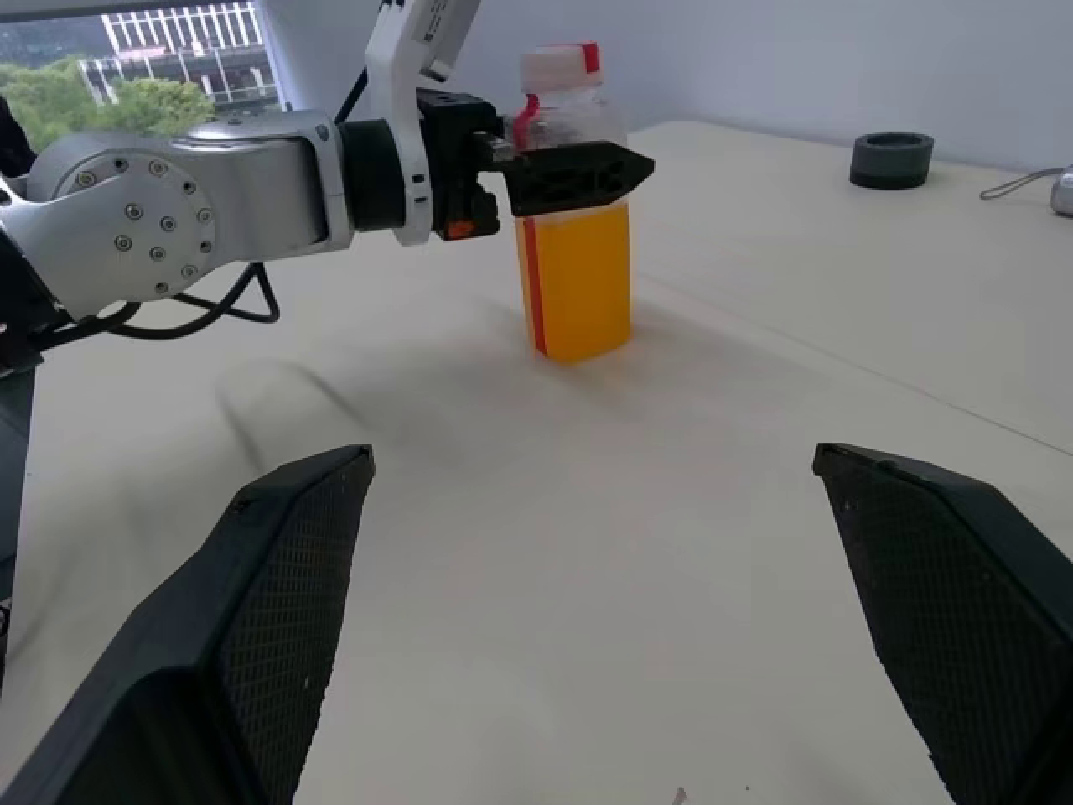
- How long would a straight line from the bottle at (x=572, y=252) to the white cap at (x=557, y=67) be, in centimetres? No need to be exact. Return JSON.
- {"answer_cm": 9}
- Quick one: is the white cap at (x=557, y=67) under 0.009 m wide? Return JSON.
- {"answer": false}
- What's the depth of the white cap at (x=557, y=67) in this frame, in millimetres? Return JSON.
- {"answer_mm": 319}
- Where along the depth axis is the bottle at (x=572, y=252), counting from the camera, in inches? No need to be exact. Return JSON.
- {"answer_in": 14}
